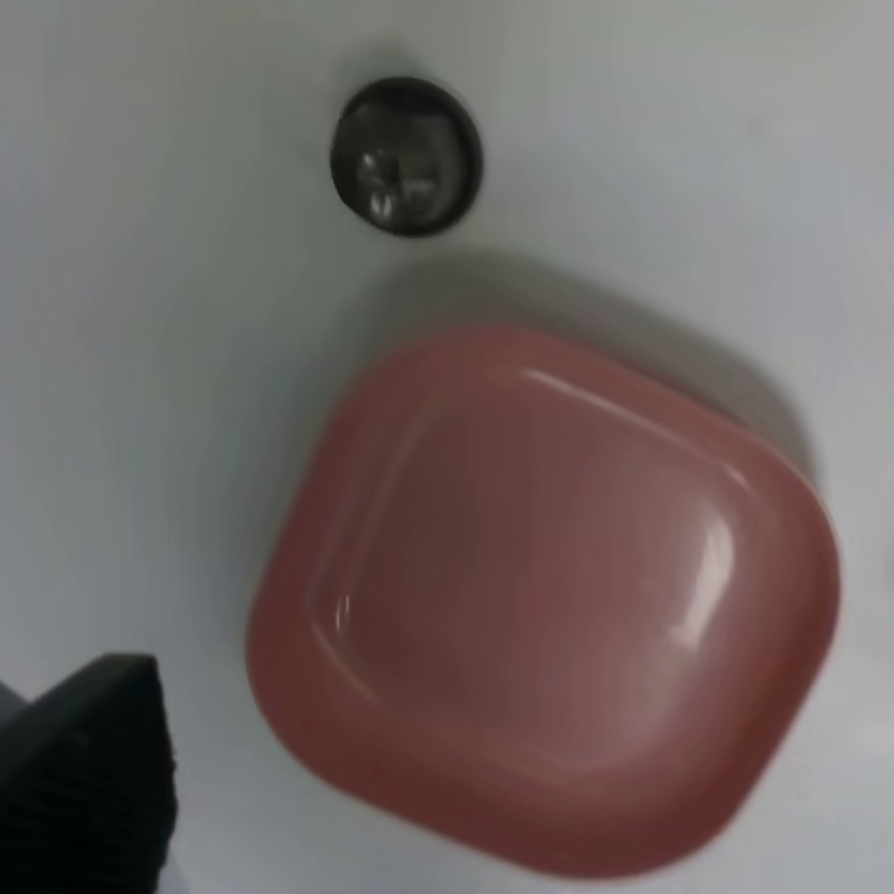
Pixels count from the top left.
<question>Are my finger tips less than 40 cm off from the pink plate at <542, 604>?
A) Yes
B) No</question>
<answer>A</answer>
